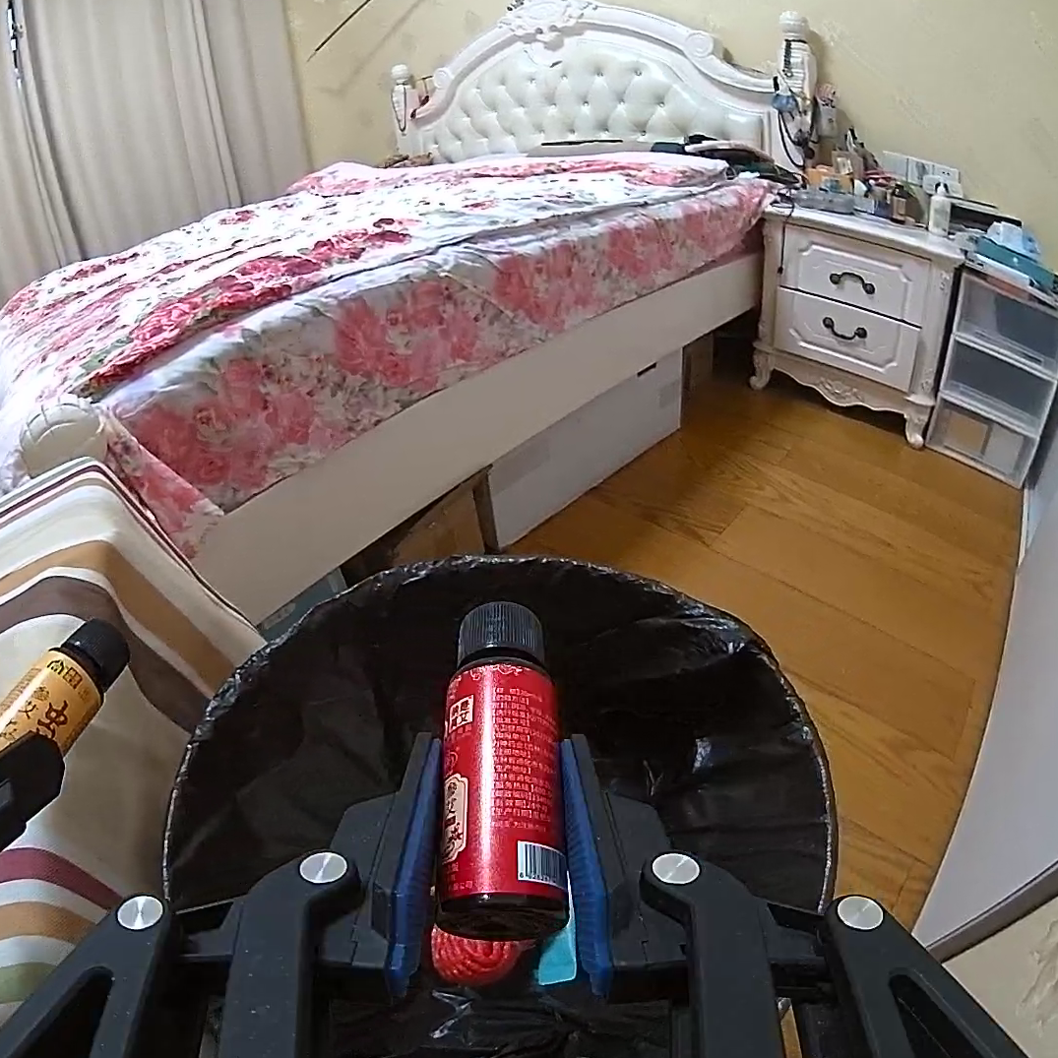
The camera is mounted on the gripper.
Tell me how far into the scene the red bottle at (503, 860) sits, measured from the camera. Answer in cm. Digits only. 9.2
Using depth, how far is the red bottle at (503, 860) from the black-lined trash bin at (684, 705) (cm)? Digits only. 20.5
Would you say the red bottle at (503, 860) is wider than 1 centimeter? Yep
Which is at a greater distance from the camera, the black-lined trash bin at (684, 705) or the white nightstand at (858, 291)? white nightstand
